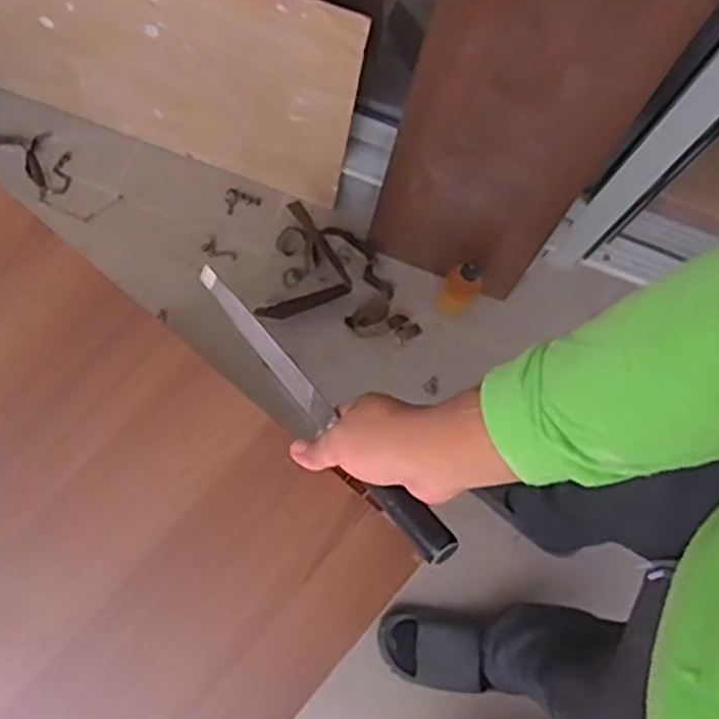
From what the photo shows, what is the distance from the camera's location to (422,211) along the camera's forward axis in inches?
47.29

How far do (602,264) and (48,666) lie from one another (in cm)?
108.0

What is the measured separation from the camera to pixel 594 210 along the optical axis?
1175 millimetres

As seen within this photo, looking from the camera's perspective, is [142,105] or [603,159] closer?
[603,159]

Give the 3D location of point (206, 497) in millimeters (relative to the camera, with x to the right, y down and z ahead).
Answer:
(-120, 108, 579)

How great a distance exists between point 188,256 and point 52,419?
770 millimetres

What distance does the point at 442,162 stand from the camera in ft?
3.564

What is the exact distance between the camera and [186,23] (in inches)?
41.71

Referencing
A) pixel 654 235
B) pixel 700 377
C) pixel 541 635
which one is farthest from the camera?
pixel 654 235

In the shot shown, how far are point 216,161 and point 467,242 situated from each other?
0.450 metres

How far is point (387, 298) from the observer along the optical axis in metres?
1.305

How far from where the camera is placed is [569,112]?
0.966 meters

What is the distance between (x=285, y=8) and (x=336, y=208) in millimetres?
423

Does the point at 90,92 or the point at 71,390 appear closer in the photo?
the point at 71,390

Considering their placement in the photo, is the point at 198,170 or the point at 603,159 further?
the point at 198,170

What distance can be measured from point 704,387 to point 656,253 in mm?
1007

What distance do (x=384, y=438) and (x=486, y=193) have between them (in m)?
0.703

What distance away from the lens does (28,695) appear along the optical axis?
1.714 feet

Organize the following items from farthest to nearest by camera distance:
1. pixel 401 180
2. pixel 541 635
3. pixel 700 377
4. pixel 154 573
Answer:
pixel 401 180, pixel 541 635, pixel 154 573, pixel 700 377

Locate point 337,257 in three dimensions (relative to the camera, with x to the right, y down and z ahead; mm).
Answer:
(-41, -170, 1289)

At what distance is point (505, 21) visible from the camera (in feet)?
2.879

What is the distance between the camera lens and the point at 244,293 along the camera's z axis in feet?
4.251

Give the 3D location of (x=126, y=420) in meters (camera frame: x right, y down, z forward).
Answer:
(-0.183, 0.048, 0.577)
